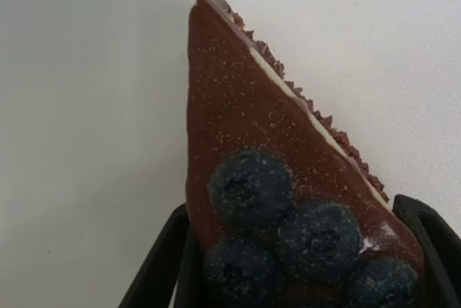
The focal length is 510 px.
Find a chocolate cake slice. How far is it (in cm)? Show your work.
Pixel: (316, 296)
Edges: (189, 215), (388, 205)
Apparent size = sqrt((388 - 189)**2 + (215 - 205)**2) = 199 px
Physical size ~ 4.4 cm
Depth = focal length * physical size / apparent size = 510 * 4.4 / 199 = 11.3 cm
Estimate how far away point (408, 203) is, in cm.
13.0
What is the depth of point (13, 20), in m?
0.149
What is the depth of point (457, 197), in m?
0.142
